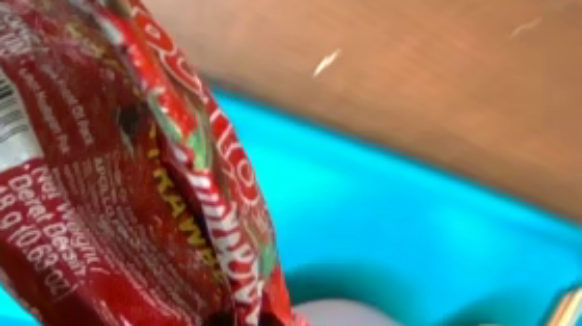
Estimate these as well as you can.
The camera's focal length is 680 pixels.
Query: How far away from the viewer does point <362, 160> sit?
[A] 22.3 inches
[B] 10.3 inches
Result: [B] 10.3 inches
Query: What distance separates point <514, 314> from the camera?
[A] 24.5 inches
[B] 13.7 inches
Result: [B] 13.7 inches
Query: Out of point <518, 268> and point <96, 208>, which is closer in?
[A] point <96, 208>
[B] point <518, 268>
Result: [A] point <96, 208>
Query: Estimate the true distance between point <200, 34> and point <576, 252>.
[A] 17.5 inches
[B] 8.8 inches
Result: [B] 8.8 inches
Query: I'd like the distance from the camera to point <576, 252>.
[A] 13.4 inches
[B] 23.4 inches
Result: [A] 13.4 inches
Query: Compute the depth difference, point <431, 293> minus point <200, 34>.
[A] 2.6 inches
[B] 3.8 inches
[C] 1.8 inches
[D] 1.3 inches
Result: [B] 3.8 inches
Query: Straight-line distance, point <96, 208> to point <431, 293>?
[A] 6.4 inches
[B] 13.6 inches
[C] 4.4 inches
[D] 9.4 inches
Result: [D] 9.4 inches
